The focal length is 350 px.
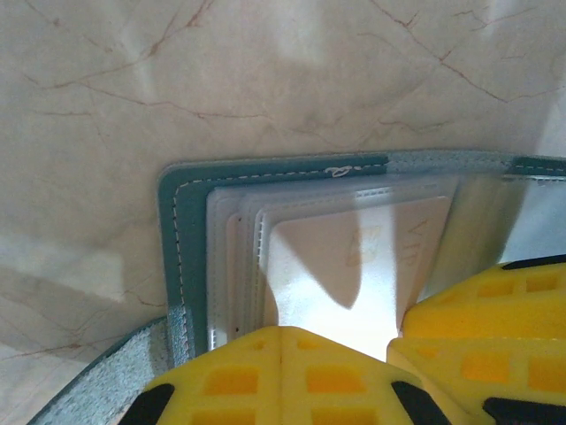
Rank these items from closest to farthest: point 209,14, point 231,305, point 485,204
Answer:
point 209,14, point 231,305, point 485,204

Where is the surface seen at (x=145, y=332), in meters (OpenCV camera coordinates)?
(-0.033, 0.030, 0.086)

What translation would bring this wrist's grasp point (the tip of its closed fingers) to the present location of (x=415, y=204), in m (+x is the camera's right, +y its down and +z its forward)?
(0.036, -0.038, 0.001)

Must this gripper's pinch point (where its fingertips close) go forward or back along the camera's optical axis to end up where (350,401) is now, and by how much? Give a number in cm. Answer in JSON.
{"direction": "back", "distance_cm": 3.5}

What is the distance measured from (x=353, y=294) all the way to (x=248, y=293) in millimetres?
32

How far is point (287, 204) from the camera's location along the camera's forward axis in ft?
0.26

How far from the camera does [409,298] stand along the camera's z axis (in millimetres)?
110

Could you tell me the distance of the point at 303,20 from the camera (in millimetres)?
70

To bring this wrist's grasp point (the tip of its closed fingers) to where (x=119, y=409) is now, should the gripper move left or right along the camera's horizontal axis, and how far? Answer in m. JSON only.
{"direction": "left", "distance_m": 0.041}

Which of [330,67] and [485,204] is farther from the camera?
[485,204]

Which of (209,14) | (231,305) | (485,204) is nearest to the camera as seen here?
(209,14)

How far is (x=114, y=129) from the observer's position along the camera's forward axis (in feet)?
0.22

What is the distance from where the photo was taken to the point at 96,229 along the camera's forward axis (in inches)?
2.89

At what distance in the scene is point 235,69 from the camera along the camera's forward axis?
0.07 metres

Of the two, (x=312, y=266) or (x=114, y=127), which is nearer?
(x=114, y=127)

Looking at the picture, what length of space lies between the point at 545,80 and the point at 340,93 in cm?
7.1

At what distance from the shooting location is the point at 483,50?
0.295ft

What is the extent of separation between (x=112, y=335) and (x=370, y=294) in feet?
0.23

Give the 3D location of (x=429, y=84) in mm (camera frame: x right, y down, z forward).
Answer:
(39, -33, 88)

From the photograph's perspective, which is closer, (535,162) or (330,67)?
(330,67)

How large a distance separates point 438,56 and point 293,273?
0.07 metres

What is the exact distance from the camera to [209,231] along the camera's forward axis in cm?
7.7

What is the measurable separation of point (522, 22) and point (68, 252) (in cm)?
12.5

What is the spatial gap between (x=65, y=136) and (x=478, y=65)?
10.0cm

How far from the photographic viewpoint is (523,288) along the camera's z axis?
100 mm

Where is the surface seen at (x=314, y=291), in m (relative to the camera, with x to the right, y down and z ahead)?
(0.010, 0.020, 0.091)

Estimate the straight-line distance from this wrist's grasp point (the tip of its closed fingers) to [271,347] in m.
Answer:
0.02
